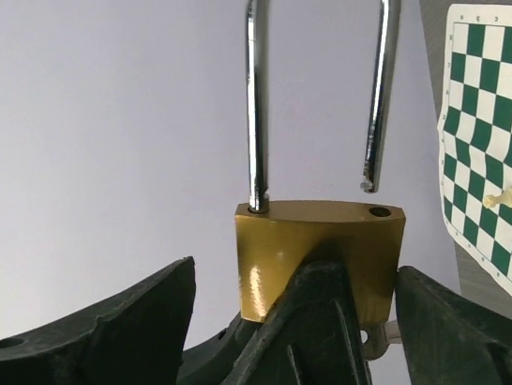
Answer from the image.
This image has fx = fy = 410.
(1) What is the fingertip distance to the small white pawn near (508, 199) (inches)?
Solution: 16.4
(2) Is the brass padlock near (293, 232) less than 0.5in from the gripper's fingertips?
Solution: no
